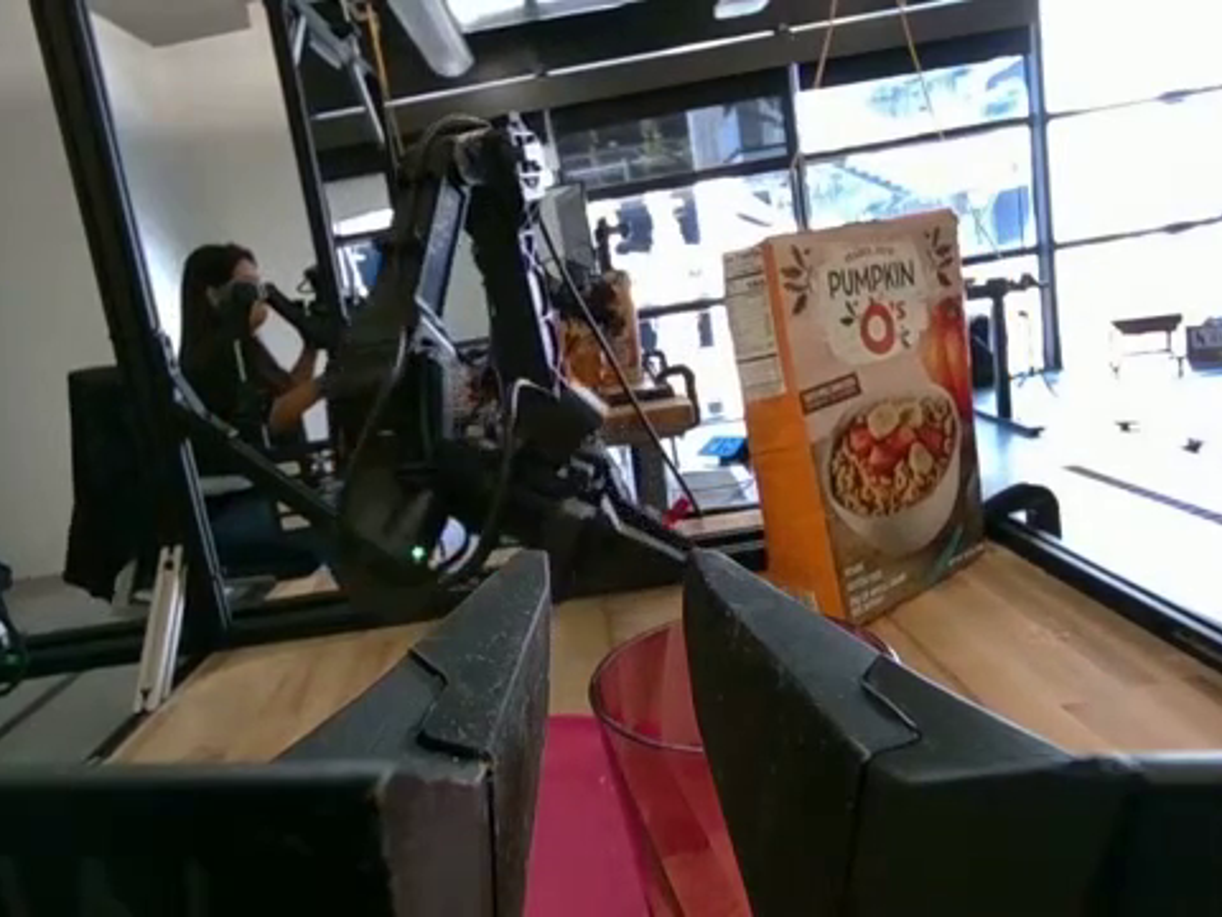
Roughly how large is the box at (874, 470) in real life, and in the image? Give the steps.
True size ≈ 28.7 cm
Edge pixels: (836, 230), (895, 602)
Apparent size = sqrt((895 - 836)^2 + (602 - 230)^2) = 377 px
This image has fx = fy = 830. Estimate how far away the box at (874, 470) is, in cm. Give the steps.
Distance = focal length * true size / apparent size = 830 * 28.7 / 377 = 63.2 cm
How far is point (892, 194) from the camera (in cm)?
423.0
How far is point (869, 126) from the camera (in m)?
4.20
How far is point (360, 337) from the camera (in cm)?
51.6
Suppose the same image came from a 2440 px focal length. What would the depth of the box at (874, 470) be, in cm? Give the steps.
Distance = focal length * true size / apparent size = 2440 * 28.7 / 377 = 185.8 cm
